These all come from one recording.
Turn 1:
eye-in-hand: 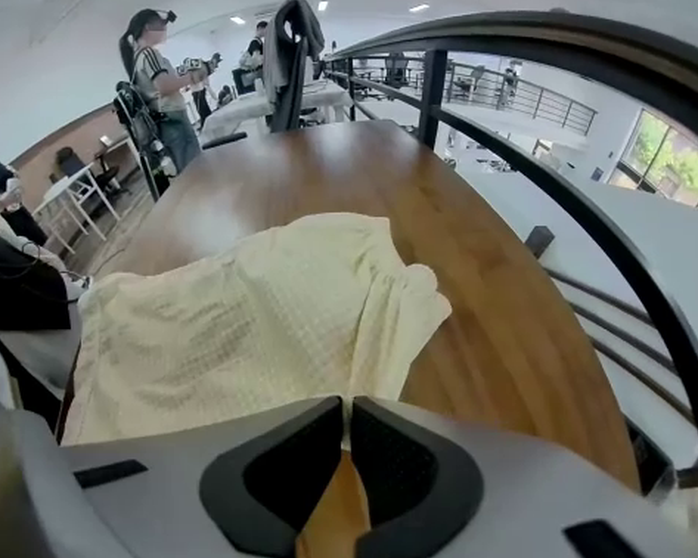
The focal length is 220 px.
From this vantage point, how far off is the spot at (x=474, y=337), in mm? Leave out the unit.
175

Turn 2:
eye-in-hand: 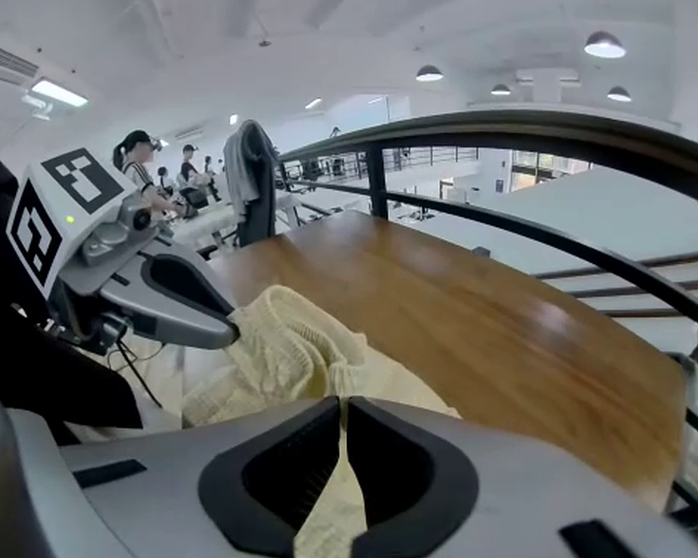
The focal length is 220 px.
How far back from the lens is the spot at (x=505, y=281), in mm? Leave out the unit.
348

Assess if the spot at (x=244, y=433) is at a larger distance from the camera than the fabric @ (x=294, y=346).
no

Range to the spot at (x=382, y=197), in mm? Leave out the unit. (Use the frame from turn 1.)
312

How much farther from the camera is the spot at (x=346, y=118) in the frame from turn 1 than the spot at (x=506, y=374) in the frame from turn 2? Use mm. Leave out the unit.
960

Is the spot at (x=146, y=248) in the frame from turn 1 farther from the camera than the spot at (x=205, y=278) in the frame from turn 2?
yes

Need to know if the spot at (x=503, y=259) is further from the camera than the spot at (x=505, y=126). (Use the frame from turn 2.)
yes

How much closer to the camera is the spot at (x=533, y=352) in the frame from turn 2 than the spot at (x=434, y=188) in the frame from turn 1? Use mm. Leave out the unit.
97

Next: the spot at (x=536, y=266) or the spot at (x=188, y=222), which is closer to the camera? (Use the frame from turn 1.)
spot at (x=536, y=266)

